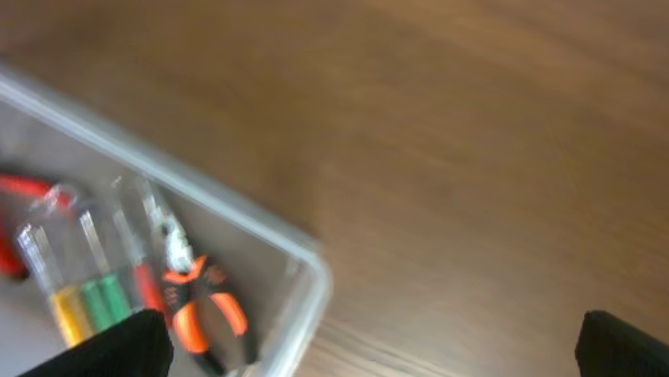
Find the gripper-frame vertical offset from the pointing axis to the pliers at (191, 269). down 12.9 centimeters
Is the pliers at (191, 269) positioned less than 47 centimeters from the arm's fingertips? yes
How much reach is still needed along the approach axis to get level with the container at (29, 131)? roughly 23.3 centimeters
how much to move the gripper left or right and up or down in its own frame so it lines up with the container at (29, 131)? left 26.4 centimeters, then down 3.0 centimeters
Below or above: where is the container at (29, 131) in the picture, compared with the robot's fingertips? above
